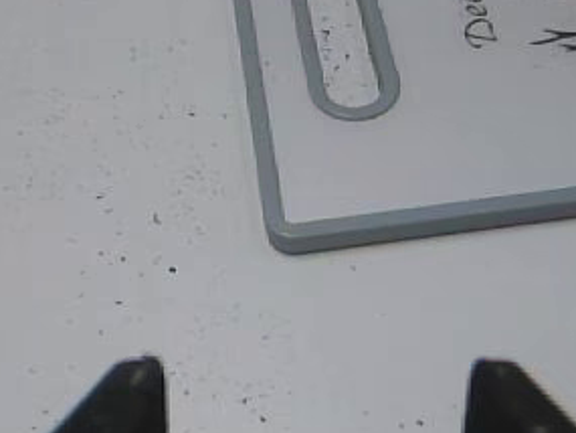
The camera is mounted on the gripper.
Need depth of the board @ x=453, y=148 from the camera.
16.3 inches.

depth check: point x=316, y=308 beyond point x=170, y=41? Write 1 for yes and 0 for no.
0

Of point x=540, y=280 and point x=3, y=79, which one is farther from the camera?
Point x=3, y=79.

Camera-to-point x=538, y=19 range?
17.8 inches.

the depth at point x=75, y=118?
17.3 inches.

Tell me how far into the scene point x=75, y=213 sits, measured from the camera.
16.1 inches.

